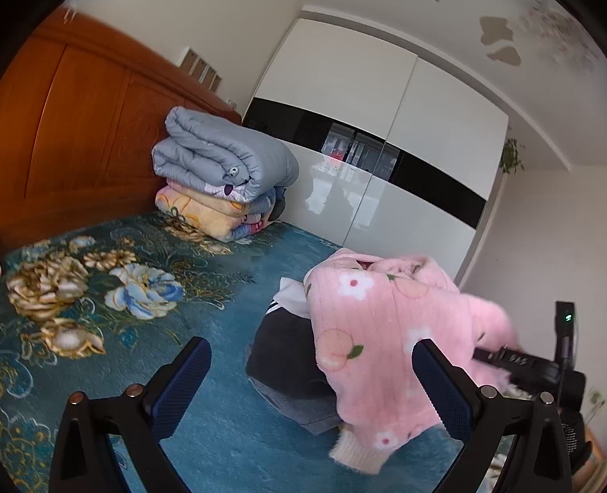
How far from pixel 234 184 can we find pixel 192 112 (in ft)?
1.151

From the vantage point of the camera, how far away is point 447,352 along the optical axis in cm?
20.2

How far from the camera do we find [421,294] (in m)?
0.227

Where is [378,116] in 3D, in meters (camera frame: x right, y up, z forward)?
(0.560, 0.999, 1.593)

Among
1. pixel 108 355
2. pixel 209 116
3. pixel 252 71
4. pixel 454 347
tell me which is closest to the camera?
pixel 454 347

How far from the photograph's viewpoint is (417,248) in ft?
5.820

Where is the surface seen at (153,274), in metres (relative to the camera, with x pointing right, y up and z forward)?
(-0.361, -0.060, 0.499)

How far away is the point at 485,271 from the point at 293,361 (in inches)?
138.81

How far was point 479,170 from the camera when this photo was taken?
5.158 ft

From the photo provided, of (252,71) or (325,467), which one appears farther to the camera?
(252,71)

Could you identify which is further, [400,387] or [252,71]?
[252,71]

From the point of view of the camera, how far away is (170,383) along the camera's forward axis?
0.214 ft

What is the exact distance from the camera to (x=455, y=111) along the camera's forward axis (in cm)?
148.7

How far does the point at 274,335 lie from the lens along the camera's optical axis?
0.315 metres

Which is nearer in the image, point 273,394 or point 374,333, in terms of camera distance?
point 374,333

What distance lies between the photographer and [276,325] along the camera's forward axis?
0.337 meters

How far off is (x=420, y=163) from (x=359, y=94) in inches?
27.90

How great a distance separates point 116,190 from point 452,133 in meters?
2.155

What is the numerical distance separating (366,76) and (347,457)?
2.122 m

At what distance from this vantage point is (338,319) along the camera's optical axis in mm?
236

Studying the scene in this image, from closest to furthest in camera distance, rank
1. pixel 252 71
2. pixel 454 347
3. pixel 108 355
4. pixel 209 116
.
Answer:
pixel 454 347
pixel 108 355
pixel 209 116
pixel 252 71

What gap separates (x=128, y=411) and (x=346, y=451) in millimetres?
301

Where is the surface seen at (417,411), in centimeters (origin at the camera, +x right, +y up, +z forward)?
(12.7, -17.9, 20.0)
